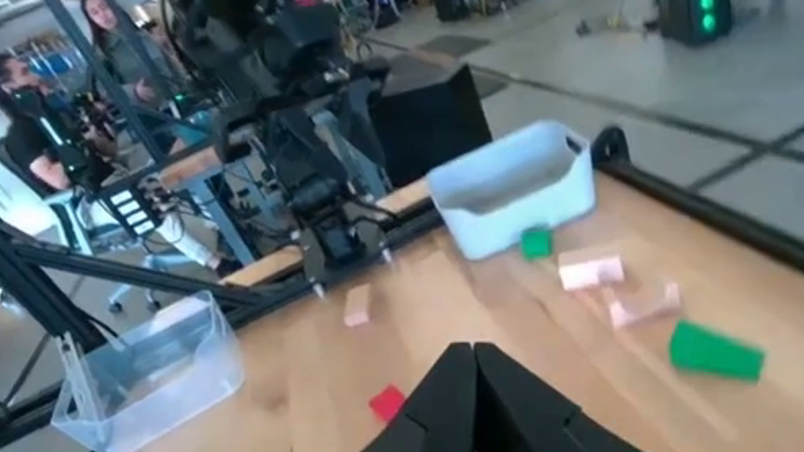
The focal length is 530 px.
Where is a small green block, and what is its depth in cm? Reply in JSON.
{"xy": [703, 350], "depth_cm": 41.4}
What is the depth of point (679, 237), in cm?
55.6
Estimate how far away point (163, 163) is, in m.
1.875
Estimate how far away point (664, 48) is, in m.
3.475
